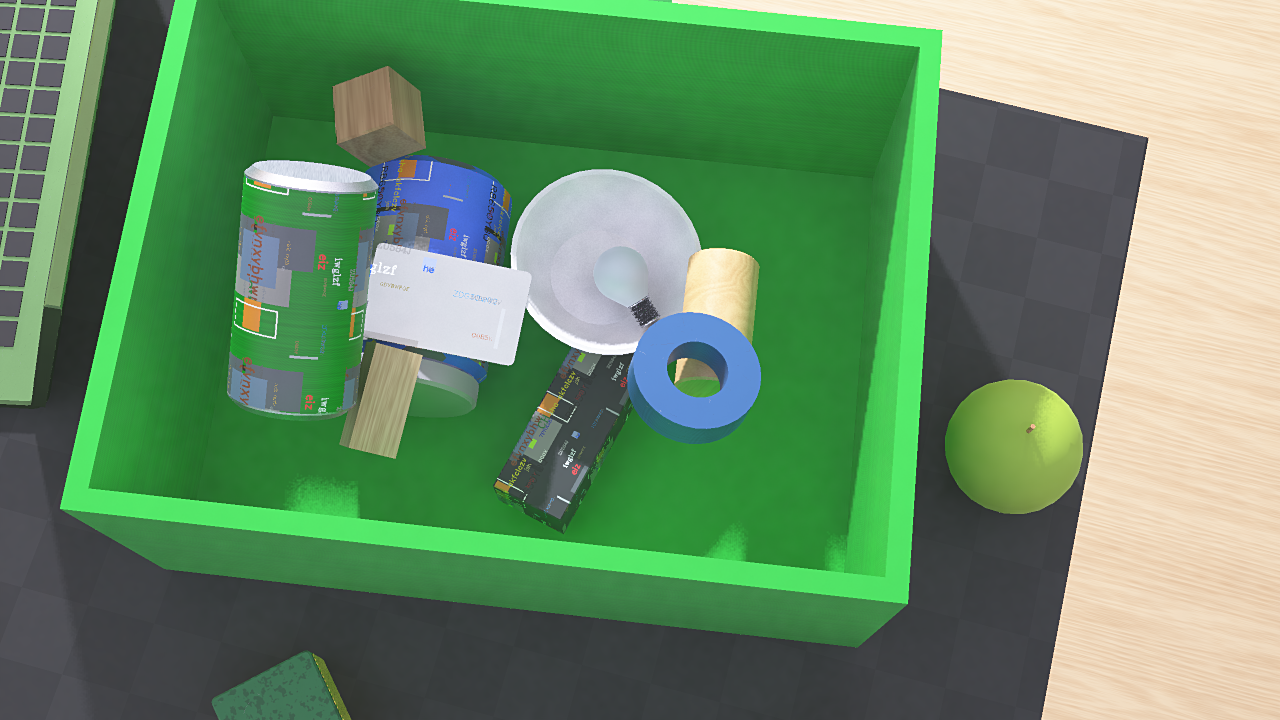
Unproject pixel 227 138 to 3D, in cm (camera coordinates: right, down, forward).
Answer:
(-23.6, -12.7, 88.7)

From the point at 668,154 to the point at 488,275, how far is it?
173mm

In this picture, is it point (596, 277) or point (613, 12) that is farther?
point (596, 277)

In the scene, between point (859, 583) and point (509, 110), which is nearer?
point (859, 583)

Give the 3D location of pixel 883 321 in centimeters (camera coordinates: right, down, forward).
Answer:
(13.1, -2.1, 83.2)

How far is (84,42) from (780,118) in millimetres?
444

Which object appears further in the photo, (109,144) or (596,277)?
(109,144)

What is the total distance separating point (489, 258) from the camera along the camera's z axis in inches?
34.53

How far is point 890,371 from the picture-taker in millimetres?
782

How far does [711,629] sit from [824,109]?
0.991ft

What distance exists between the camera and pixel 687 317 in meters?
0.800

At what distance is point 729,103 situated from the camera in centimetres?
88.8

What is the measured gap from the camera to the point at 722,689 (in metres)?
0.873

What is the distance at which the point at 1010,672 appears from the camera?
87.6cm

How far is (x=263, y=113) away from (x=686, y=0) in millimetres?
1175

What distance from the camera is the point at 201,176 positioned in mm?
848

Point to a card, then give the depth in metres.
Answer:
(446, 304), 0.842 metres

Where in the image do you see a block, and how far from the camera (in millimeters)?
[381, 400], 812 millimeters

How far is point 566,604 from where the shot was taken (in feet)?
2.776
